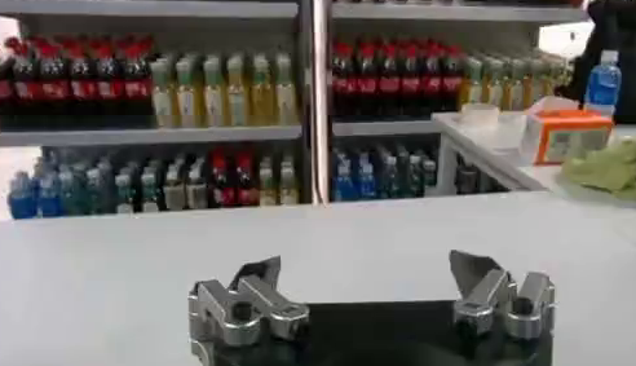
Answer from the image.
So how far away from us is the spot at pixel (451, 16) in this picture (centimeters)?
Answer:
129.6
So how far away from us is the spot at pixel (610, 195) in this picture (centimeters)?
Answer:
64.6
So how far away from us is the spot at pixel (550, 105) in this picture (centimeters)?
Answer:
83.6
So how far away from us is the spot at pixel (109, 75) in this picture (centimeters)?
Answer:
127.0
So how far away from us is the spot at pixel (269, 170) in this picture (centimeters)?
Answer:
141.8
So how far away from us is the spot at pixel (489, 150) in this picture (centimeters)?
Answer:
88.8
